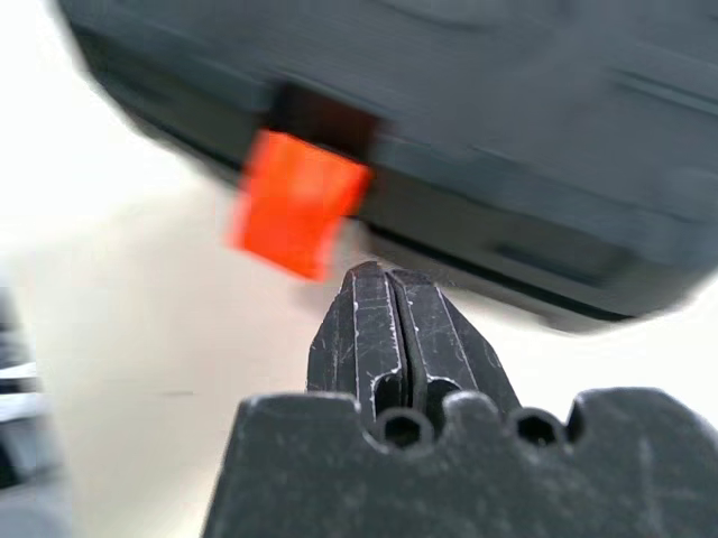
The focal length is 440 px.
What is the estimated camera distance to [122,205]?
0.183 m

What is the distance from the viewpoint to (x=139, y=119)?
155 millimetres

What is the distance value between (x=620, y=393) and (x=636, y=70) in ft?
0.309

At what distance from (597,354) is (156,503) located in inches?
6.04

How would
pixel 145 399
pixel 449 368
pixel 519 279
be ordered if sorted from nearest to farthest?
pixel 449 368, pixel 519 279, pixel 145 399

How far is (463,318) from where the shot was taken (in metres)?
0.074

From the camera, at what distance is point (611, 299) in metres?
0.121

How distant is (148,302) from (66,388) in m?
0.040

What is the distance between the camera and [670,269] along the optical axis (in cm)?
10.4

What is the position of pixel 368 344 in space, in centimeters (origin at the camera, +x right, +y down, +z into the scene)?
(0.2, 1.2, 6.7)

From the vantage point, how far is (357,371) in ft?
0.208

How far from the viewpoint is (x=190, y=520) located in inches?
5.53

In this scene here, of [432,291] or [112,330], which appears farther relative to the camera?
[112,330]

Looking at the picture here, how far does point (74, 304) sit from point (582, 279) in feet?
0.575

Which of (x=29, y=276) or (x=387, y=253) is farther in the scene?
(x=29, y=276)

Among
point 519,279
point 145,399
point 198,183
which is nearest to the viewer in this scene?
point 519,279

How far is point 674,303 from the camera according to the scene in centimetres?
11.7

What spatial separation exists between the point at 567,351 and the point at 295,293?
0.095m

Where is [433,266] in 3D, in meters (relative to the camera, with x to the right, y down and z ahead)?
(0.025, -0.001, 0.138)

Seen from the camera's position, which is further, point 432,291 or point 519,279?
point 519,279

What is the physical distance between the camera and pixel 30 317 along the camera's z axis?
0.166 m

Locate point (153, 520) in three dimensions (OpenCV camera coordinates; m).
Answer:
(-0.064, 0.081, 0.140)
